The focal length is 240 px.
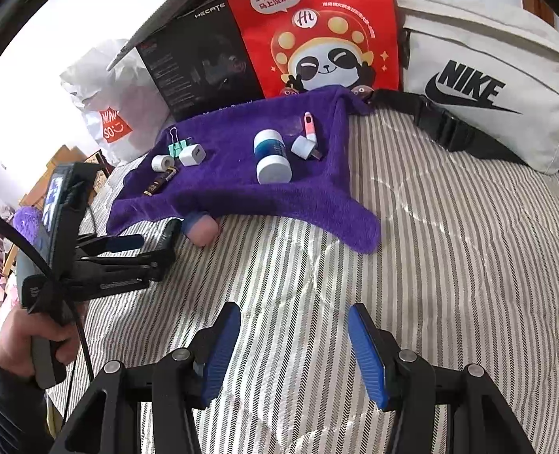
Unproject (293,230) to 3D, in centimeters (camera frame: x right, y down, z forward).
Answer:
(1.3, 0.4, 22.4)

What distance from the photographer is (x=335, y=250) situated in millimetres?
200

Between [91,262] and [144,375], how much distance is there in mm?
145

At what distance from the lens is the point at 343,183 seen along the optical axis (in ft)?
0.703

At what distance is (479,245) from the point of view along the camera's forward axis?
0.519 feet

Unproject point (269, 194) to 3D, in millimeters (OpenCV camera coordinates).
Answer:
(-10, -30, 221)

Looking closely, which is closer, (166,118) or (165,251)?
(165,251)

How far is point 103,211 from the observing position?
1.342 feet

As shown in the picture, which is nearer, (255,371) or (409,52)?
(255,371)

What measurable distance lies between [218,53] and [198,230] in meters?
0.313

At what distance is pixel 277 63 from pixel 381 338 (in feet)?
1.266

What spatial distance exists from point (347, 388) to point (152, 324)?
19.3 cm

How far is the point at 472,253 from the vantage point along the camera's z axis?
6.19 inches

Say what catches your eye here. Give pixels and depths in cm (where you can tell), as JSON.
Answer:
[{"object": "pink-and-blue eraser", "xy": [202, 230], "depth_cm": 24.2}, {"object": "white charger cube", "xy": [191, 155], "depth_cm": 33.2}, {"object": "white Miniso bag", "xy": [107, 108], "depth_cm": 34.6}, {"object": "black box", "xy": [198, 68], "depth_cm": 35.7}, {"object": "purple towel", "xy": [226, 183]}, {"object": "white adapter", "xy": [305, 145], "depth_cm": 26.3}]

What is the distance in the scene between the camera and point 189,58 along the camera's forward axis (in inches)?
13.31

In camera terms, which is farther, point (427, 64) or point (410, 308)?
point (427, 64)

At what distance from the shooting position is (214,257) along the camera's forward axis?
0.779 ft

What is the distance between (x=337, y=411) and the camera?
4.87 inches
